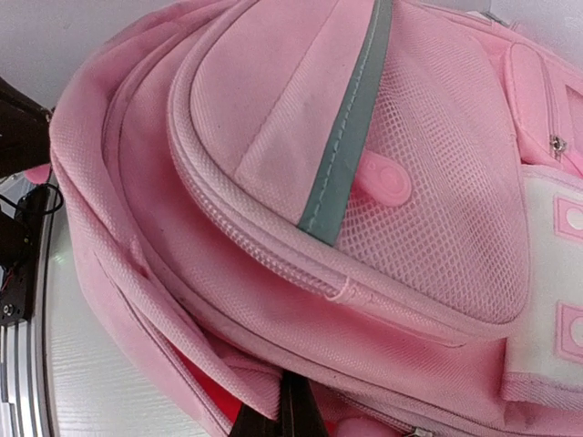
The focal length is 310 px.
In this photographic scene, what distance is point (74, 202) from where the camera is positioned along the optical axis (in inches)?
3.02

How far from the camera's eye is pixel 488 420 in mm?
98

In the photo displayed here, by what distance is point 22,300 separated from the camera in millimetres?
267

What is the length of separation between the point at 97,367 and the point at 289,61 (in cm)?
29.0

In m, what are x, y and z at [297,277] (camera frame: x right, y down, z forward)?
(0.003, 0.015, 0.079)

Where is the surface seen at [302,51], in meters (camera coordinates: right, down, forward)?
(0.007, -0.066, 0.112)

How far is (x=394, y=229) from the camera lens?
9.6 centimetres

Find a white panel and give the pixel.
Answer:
[556, 264]

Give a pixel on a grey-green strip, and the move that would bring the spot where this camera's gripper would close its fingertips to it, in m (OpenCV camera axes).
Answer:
(346, 146), offset (0.017, -0.074, 0.000)

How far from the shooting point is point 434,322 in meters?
0.086

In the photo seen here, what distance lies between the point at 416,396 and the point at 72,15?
0.466 m

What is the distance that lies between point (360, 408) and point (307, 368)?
0.032m

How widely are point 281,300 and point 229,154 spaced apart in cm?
4.4

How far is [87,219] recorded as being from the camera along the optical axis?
0.250 ft

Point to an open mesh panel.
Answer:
[445, 191]

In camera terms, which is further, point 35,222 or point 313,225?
point 35,222

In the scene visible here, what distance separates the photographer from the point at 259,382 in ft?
0.252

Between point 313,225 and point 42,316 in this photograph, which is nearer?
point 313,225

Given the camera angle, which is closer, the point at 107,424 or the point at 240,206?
the point at 240,206

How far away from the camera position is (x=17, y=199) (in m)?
0.371
